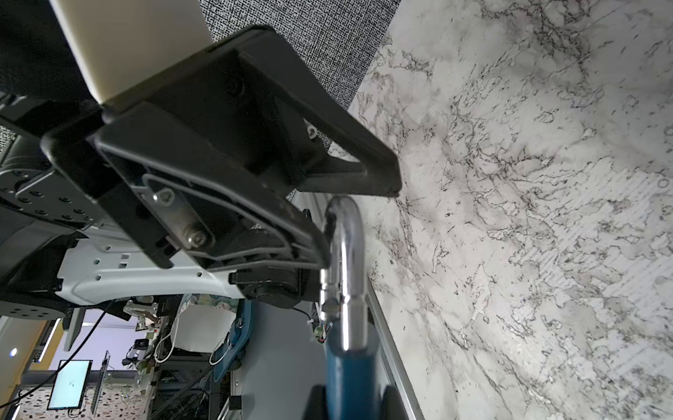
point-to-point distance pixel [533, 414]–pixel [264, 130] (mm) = 247
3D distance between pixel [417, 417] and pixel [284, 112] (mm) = 294
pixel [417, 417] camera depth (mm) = 299
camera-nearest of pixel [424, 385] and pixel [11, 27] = pixel [11, 27]
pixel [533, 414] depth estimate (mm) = 211
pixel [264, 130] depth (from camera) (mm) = 156
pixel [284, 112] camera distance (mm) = 140
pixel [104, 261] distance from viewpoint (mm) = 393
